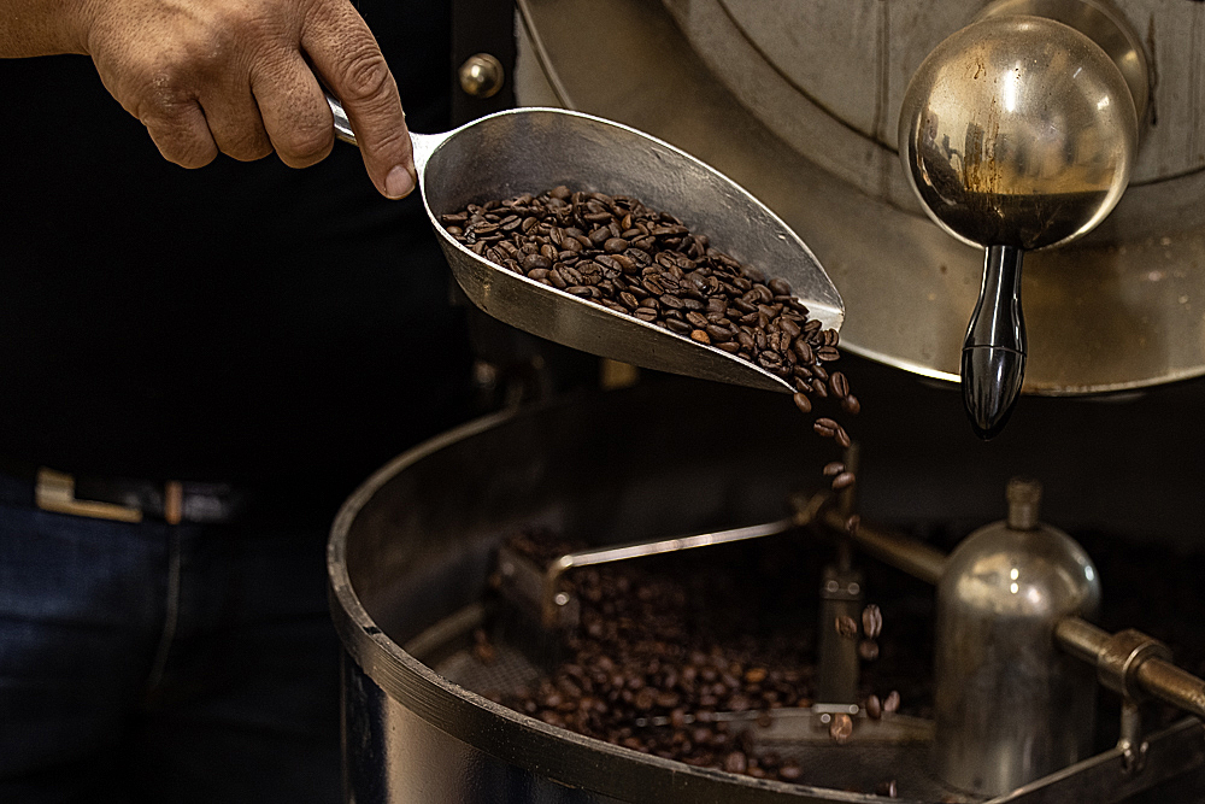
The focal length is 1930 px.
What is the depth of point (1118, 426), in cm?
108.1
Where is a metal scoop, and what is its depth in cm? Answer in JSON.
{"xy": [621, 172], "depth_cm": 80.2}
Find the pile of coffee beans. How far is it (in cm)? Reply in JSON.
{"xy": [660, 283], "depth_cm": 75.5}
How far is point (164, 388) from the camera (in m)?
1.02
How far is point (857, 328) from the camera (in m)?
0.83
